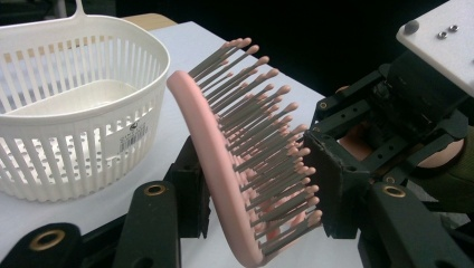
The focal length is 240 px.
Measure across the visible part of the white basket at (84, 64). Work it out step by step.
Actual span ≈ 16.0 cm
Edges: (84, 15), (84, 194)
Span in pixels = 194 - 15 = 179 px
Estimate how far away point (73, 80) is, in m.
0.244
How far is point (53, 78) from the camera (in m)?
0.225
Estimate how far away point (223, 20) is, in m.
1.228
